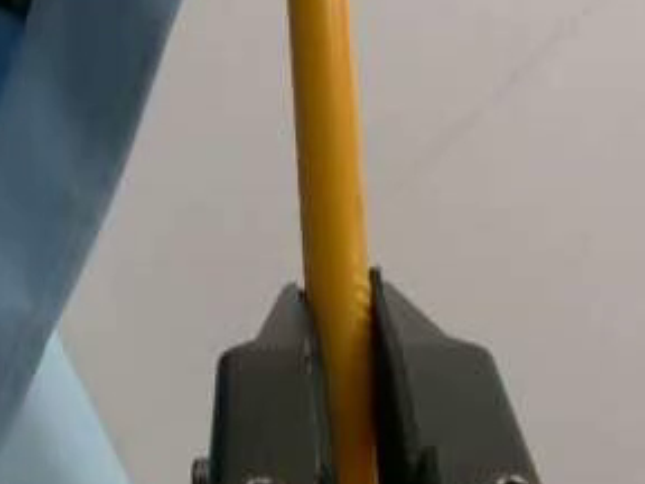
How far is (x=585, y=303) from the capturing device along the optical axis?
68.6cm

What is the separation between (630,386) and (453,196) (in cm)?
20.6

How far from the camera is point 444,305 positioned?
686 mm

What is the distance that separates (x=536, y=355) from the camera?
26.57 inches

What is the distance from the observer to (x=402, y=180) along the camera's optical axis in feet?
2.36

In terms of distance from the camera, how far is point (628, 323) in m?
0.68

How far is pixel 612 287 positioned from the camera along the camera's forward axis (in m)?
0.69

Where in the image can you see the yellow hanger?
(334, 137)

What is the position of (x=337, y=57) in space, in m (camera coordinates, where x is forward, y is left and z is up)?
(0.139, -0.002, 0.025)

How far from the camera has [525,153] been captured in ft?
2.38

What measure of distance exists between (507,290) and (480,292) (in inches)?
0.97

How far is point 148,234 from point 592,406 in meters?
0.43

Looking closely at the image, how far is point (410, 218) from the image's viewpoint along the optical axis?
2.332ft

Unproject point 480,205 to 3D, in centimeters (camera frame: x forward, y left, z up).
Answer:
(71.3, -14.9, 2.4)

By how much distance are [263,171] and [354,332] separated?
0.61m
